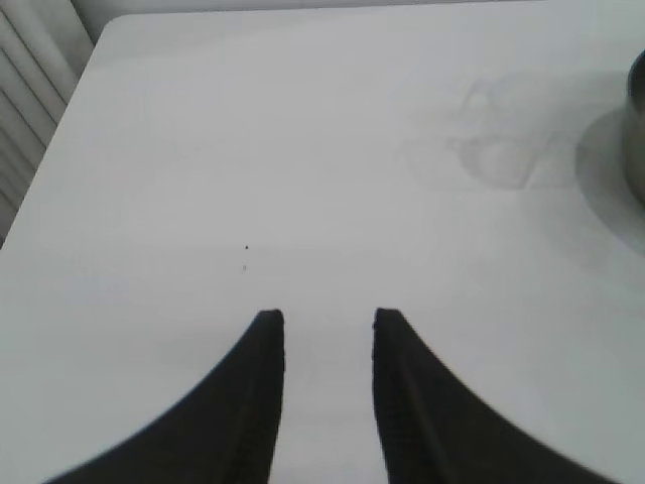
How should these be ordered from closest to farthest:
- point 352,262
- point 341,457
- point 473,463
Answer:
point 473,463, point 341,457, point 352,262

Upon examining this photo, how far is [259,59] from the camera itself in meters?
0.574

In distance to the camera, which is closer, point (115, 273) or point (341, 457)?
point (341, 457)

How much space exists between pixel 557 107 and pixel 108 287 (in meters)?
0.446

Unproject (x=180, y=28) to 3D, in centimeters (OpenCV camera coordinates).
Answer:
(-17.5, -23.6, 61.7)

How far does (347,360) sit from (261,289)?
88 millimetres

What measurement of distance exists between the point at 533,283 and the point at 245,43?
1.328ft

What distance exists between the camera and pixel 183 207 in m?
0.458

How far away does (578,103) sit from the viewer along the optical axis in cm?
52.1

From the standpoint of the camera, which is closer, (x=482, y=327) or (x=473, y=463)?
(x=473, y=463)

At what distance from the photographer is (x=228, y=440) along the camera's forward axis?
0.070 meters

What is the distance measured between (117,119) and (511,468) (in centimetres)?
54.3

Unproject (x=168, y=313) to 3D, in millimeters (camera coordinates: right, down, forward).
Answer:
(-122, 64, 398)

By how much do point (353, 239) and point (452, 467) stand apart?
1.208 ft

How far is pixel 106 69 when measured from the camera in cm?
57.9

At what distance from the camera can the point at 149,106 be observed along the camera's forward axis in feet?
1.769

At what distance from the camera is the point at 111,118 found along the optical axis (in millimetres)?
532

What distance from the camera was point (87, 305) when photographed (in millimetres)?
406

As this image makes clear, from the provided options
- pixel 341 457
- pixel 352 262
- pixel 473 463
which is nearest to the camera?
pixel 473 463

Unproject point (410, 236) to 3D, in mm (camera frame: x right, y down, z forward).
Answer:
(68, 6, 430)

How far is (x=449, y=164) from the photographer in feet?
1.559

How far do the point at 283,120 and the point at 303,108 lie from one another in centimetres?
2.6

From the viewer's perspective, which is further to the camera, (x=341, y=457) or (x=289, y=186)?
(x=289, y=186)
